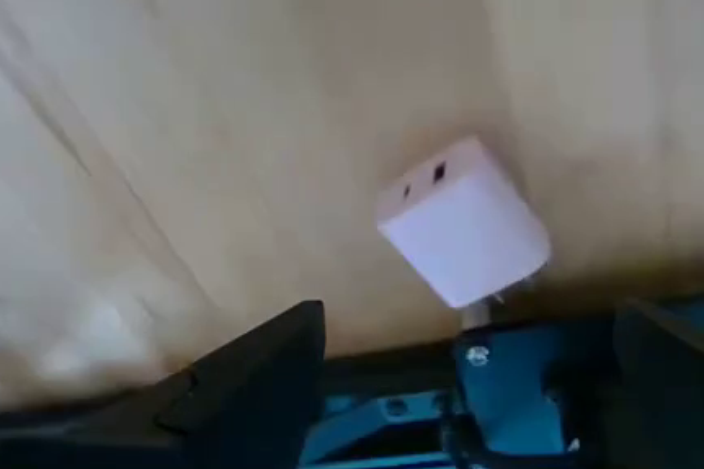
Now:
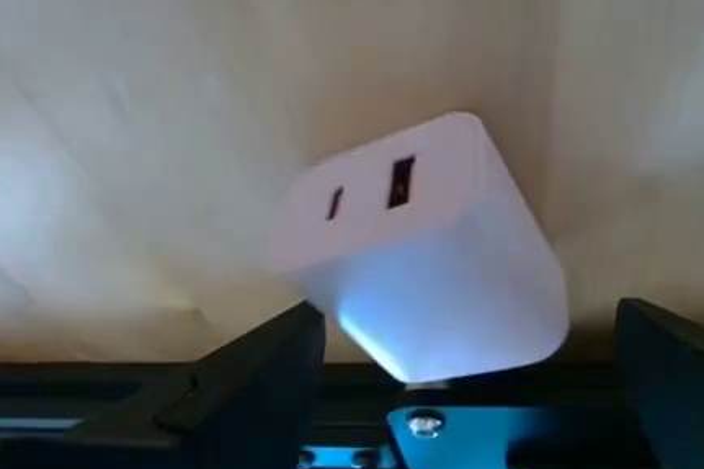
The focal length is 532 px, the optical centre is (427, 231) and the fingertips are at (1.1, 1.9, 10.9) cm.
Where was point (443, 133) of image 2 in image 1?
[460, 148]
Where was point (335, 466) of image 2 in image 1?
[417, 413]
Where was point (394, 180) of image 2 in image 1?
[436, 173]
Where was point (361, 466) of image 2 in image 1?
[440, 409]
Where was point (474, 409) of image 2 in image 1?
[511, 333]
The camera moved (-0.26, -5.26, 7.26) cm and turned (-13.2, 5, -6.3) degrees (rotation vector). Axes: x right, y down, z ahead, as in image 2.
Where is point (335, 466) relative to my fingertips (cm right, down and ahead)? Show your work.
Match in image 1: (417, 413)
Lens distortion: small
Corrected for the turn = (417, 413) rotated by (13.2, -5, 6.3) degrees = (359, 280)
Shift in y = 280 − 466 = -186 px
Pixels from centre = 280 − 231 = 49 px
Depth = (focal length × move down − pixels from centre × move ahead) ÷ shift = (532 × (-5.26) − 49 × 7.26) ÷ (-186) = (-2798.32 − 355.74) ÷ (-186) = -3154.06 ÷ (-186) = 17.0 cm
Right of the camera = (x − centre x) × depth ÷ focal length = (335 − 427) × 17.0 ÷ 532 = -2.9 cm
Down from the camera = (y − centre y) × depth ÷ focal length = (466 − 231) × 17.0 ÷ 532 = 7.5 cm
Offset = (right, down, depth) − fingertips = (-2.9, 7.5, 17.0) − (1.1, 1.9, 10.9) = (-4.0, 5.6, 6.1) cm
Between the fingers? no
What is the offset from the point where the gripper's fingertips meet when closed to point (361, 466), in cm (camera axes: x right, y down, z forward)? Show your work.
Match in image 1: (440, 409)
Lens distortion: small
Corrected for the turn = (440, 409) rotated by (13.2, -5, 6.3) degrees = (382, 279)
Shift in y = 279 − 466 = -187 px
Pixels from centre = 279 − 231 = 48 px
Depth = (focal length × move down − pixels from centre × move ahead) ÷ shift = (532 × (-5.26) − 48 × 7.26) ÷ (-187) = (-2798.32 − 348.48) ÷ (-187) = -3146.8 ÷ (-187) = 16.8 cm
Right of the camera = (x − centre x) × depth ÷ focal length = (361 − 427) × 16.8 ÷ 532 = -2.1 cm
Down from the camera = (y − centre y) × depth ÷ focal length = (466 − 231) × 16.8 ÷ 532 = 7.4 cm
Offset = (right, down, depth) − fingertips = (-2.1, 7.4, 16.8) − (1.1, 1.9, 10.9) = (-3.2, 5.5, 5.9) cm
Between the fingers? no
